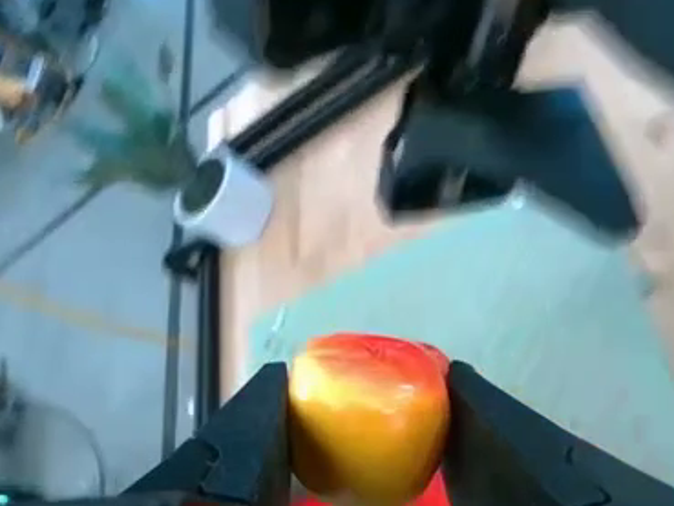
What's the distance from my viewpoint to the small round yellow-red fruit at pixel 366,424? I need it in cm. Somewhere near 8.5 centimetres.
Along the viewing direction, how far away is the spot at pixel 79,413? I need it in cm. The depth is 242.9 centimetres.
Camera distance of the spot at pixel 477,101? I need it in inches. Looks like 7.5 inches.
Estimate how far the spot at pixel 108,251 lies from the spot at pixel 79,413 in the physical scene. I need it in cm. Approximately 82.2 centimetres.
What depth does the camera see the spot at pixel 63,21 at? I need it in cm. 455.5 centimetres, roughly.
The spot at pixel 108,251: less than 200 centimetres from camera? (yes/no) no
